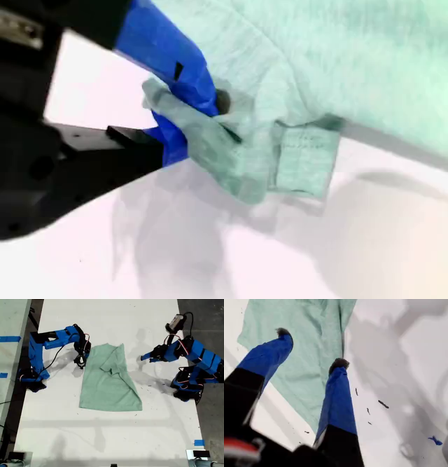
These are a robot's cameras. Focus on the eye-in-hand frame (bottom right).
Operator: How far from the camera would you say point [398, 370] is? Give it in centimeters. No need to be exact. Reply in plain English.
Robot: The estimated depth of point [398, 370] from the camera is 25 cm.
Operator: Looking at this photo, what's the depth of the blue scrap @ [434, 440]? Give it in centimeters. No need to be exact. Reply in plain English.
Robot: Along the camera's viewing axis, the blue scrap @ [434, 440] is 24 cm out.
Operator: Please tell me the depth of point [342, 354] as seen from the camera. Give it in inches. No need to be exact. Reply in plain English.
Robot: Point [342, 354] has a depth from the camera of 12 in.
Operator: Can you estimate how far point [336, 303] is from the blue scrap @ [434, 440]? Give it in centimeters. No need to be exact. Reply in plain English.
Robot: Straight-line distance, the blue scrap @ [434, 440] to point [336, 303]: 20 cm.
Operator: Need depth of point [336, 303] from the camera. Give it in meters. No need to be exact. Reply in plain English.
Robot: Point [336, 303] lies at roughly 0.27 m from the camera.
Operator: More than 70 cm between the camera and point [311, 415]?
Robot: No
